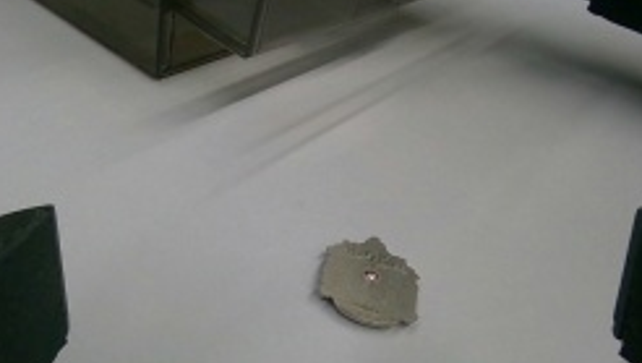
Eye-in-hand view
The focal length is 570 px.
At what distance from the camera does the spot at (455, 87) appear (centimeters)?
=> 33.9 cm
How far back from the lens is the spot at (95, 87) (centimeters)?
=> 25.2 cm
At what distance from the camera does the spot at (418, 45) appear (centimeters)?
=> 37.5 cm
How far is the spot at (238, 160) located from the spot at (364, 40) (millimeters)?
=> 162 mm
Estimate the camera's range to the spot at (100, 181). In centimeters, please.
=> 20.6 cm
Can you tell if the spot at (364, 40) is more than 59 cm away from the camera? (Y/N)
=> N
